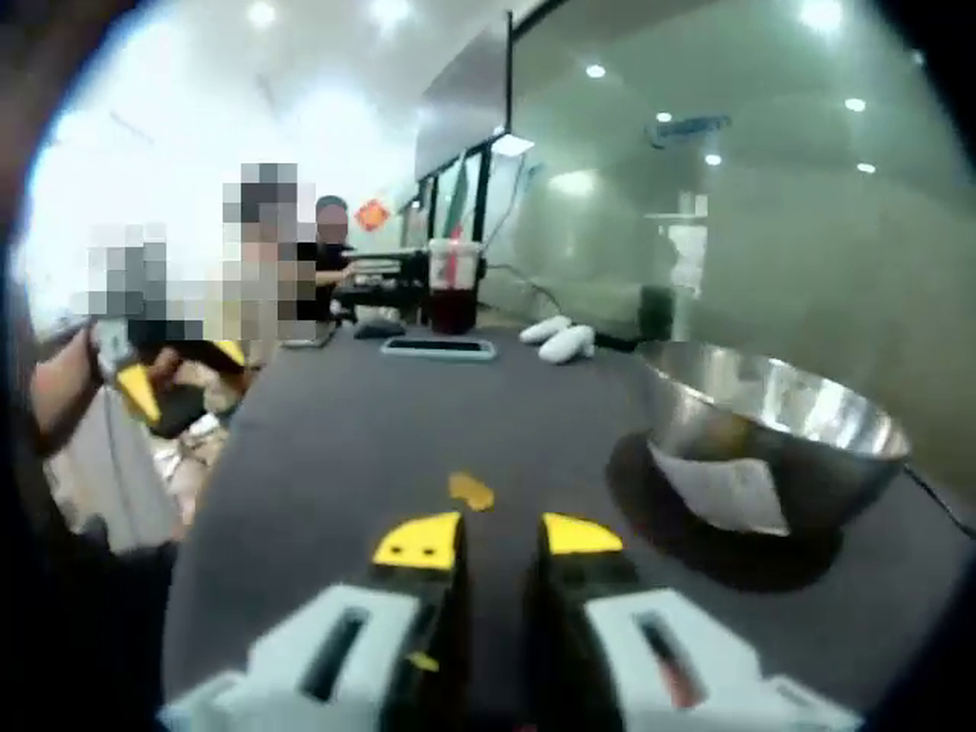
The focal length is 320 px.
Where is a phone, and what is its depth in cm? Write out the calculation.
Position in the image: (452, 349)
Opposite edges: (381, 347), (494, 350)
Size in pixels = sqrt((494 - 381)^2 + (350 - 347)^2) = 113 px
Physical size: about 17.2 cm
Distance = focal length * physical size / size in pixels = 320 * 17.2 / 113 = 48.7 cm
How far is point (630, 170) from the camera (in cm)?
64.1
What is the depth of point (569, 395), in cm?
34.9
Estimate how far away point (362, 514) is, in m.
0.15
